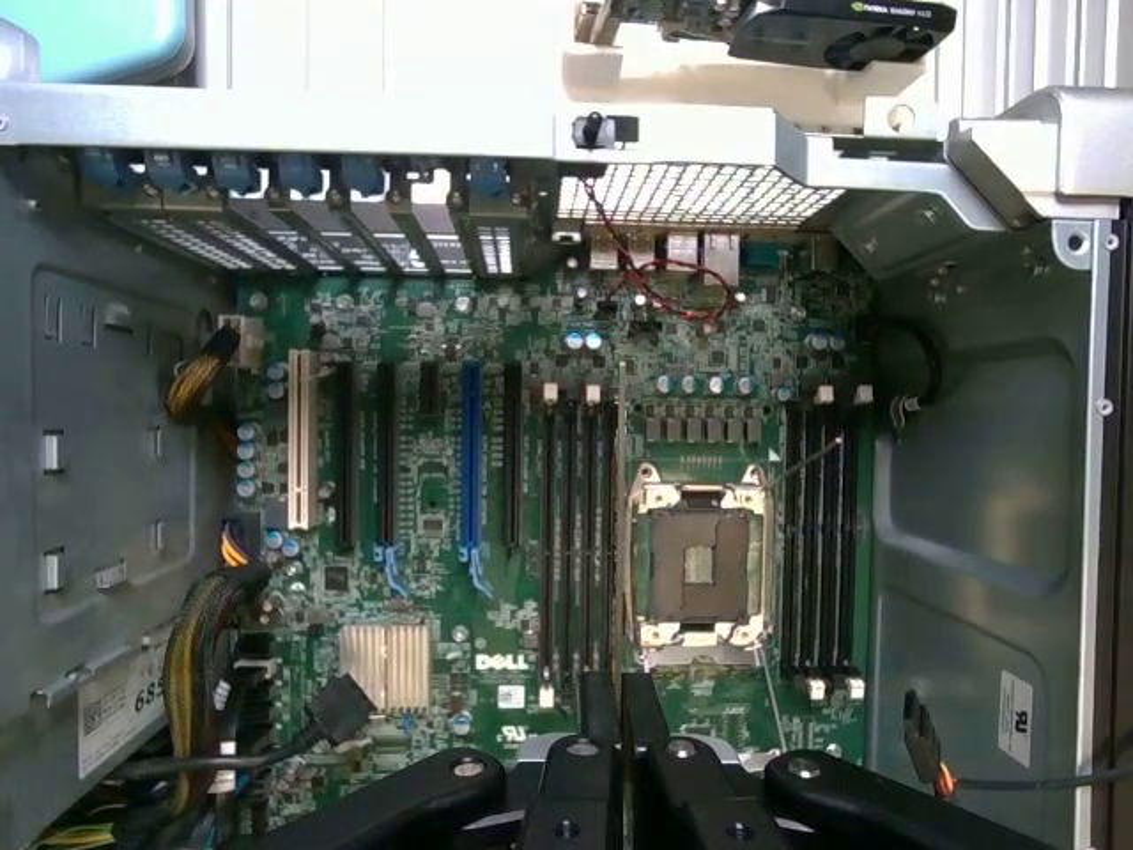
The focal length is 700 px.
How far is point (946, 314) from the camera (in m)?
0.301
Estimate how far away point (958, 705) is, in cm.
29.2
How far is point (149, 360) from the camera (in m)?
0.277
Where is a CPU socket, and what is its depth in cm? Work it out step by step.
Position in the image: (701, 535)
Endpoints: (701, 484), (701, 659)
Size in pixels = 659 − 484 = 175 px
Real size ≈ 8.9 cm
Depth = focal length × real size ÷ size in pixels = 700 × 8.9 ÷ 175 = 35.6 cm
